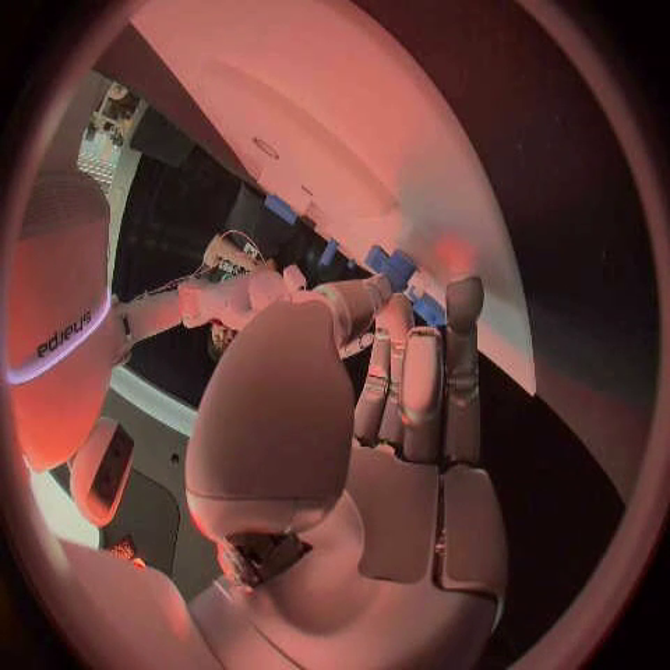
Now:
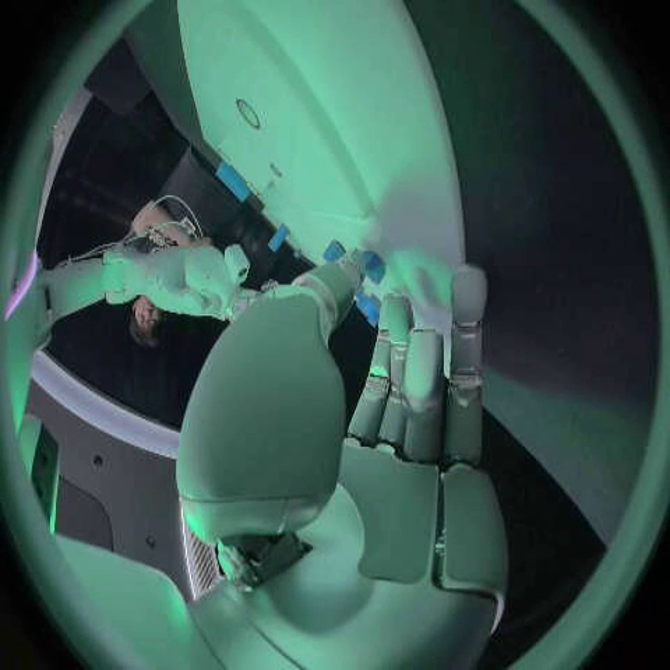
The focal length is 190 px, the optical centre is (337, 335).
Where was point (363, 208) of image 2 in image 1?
[384, 208]
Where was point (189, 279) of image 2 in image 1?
[253, 301]
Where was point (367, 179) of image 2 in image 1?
[380, 177]
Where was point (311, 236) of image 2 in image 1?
[358, 245]
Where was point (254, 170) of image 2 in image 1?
[292, 195]
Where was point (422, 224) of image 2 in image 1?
[443, 207]
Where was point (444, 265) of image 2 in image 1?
[478, 249]
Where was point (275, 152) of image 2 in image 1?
[301, 175]
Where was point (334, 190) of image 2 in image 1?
[355, 197]
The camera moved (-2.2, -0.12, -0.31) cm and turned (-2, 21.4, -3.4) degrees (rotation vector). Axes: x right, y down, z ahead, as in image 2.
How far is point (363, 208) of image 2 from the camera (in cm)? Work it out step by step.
Same point in image 1: (384, 208)
Lens distortion: too large to triangulate
Depth ≈ 10.2 cm
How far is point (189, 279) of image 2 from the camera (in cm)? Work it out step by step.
Same point in image 1: (253, 301)
Lens distortion: too large to triangulate
Depth ≈ 29.0 cm
